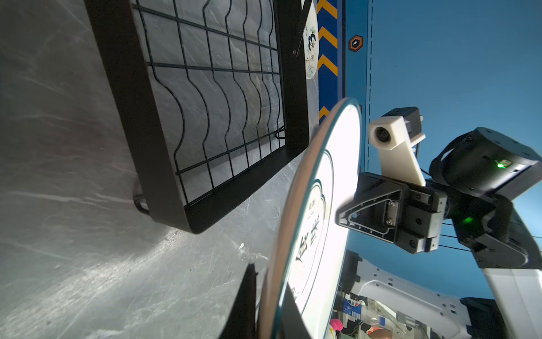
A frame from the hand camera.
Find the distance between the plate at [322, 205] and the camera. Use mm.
Approx. 163 millimeters
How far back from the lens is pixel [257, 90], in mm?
Approx. 319 millimeters
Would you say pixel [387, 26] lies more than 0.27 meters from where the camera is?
Yep
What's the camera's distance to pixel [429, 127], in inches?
Approx. 22 inches
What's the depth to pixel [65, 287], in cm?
Approx. 14 centimeters
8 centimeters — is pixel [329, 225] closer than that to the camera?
Nope
